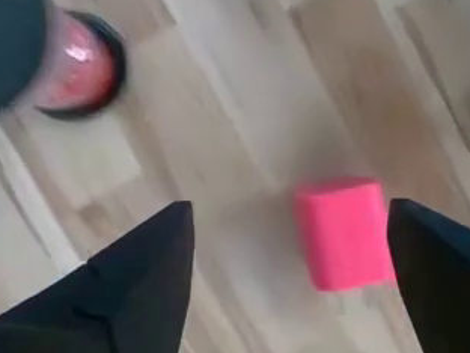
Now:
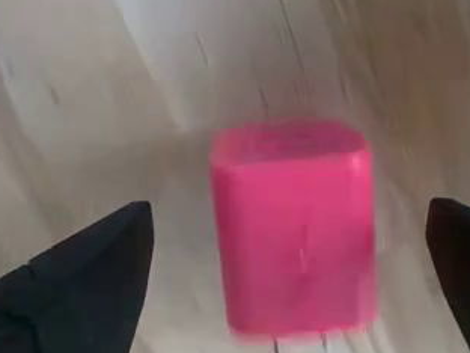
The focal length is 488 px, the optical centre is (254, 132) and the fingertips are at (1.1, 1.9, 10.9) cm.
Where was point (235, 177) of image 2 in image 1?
[316, 200]
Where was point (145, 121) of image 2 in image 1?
[251, 186]
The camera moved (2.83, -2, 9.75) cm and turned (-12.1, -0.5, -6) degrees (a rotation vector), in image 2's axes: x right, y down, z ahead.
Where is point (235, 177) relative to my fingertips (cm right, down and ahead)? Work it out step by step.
In image 1: (316, 200)
Lens distortion: small
Without the rotation = (316, 200) rotated by (12.1, 0.5, 6) degrees = (318, 103)
Disparity in x = 318 - 235 = 83 px
Pixels from centre = 318 - 254 = 64 px
Depth = (focal length * move right - pixels from centre * move ahead) / disparity = (488 * 2.83 - 64 * 9.75) / 83 = (1381.04 - 624) / 83 = 757.04 / 83 = 9.1 cm
Right of the camera = (x - centre x) * depth / focal length = (235 - 254) * 9.1 / 488 = -0.4 cm
Down from the camera = (y - centre y) * depth / focal length = (177 - 132) * 9.1 / 488 = 0.8 cm
From the fingertips = (right, down, depth) - fingertips = (-0.4, 0.8, 9.1) - (1.1, 1.9, 10.9) = (-1.5, -1.1, -1.8) cm
If I closed now, would that point be between the fingertips? maybe
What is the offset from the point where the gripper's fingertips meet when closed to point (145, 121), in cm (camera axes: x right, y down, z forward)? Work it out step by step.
In image 1: (251, 186)
Lens distortion: small
Without the rotation = (251, 186) rotated by (12.1, 0.5, 6) degrees = (255, 82)
Disparity in x = 255 - 145 = 110 px
Pixels from centre = 255 - 254 = 1 px
Depth = (focal length * move right - pixels from centre * move ahead) / disparity = (488 * 2.83 - 1 * 9.75) / 110 = (1381.04 - 9.75) / 110 = 1371.29 / 110 = 12.5 cm
Right of the camera = (x - centre x) * depth / focal length = (145 - 254) * 12.5 / 488 = -2.8 cm
Down from the camera = (y - centre y) * depth / focal length = (121 - 132) * 12.5 / 488 = -0.3 cm
From the fingertips = (right, down, depth) - fingertips = (-2.8, -0.3, 12.5) - (1.1, 1.9, 10.9) = (-3.9, -2.2, 1.6) cm
If I closed now, would that point be between the fingertips? no
